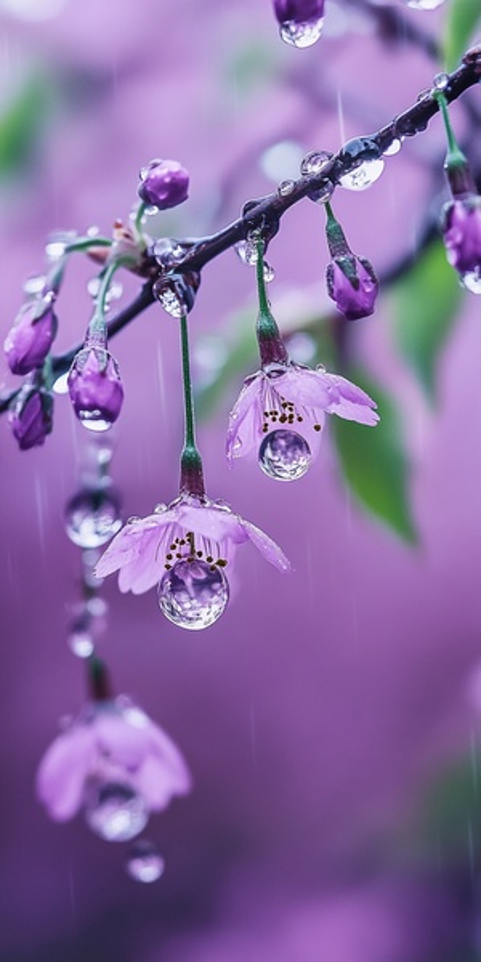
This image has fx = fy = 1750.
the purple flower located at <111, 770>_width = 1 inch
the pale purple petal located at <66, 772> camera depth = 11 inches
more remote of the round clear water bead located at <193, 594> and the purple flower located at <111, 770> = the purple flower
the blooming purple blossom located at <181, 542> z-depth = 8 inches
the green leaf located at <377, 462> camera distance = 11 inches
